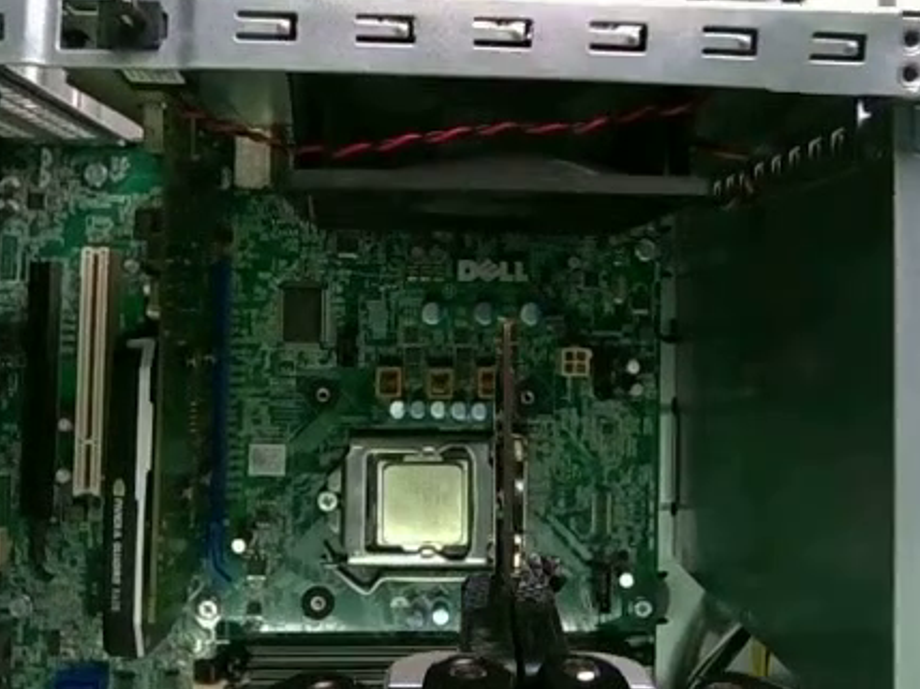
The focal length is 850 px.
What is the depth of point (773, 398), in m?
0.238
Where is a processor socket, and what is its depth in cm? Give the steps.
Location: (421, 488)
Opposite edges: (419, 434), (419, 567)
Size in the image = 567 - 434 = 133 px
True size: about 4.8 cm
Depth = focal length * true size / size in the image = 850 * 4.8 / 133 = 30.7 cm
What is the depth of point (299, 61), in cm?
15.8
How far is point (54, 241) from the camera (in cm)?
30.8
